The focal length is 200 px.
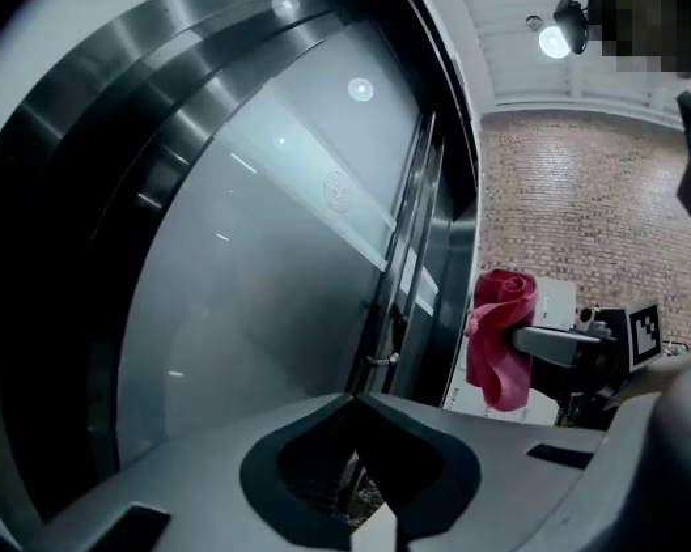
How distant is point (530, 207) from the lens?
176.1 centimetres

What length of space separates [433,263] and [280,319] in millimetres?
1183

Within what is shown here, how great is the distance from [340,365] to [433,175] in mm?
1125

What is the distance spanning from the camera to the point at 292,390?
1.692 feet

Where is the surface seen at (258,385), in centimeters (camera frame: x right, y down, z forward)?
(-22.0, 26.9, 43.3)

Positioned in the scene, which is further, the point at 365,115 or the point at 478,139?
the point at 478,139

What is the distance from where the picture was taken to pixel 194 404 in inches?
12.33

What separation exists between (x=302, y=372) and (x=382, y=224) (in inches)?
24.23

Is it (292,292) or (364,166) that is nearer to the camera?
(292,292)

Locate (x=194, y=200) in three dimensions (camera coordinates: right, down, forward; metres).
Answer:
(-0.274, -0.138, 0.304)

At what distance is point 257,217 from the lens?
406 millimetres

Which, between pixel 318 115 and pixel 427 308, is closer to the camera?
pixel 318 115

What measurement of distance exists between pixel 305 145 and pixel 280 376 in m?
0.61

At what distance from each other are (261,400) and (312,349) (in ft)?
0.66

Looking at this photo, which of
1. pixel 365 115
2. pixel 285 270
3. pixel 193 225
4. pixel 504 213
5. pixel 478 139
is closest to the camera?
pixel 193 225

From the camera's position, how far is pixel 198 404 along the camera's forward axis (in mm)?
319

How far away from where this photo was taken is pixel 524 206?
5.956 feet

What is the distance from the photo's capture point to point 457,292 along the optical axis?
4.858ft

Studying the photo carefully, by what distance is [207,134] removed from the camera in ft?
0.95

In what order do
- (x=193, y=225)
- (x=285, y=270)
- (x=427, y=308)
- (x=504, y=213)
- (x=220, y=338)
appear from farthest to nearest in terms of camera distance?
(x=504, y=213), (x=427, y=308), (x=285, y=270), (x=220, y=338), (x=193, y=225)

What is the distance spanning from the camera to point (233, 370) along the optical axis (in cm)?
38.6

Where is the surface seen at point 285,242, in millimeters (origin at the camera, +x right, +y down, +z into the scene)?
(-144, -81, 469)

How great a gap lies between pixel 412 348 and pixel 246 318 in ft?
3.51
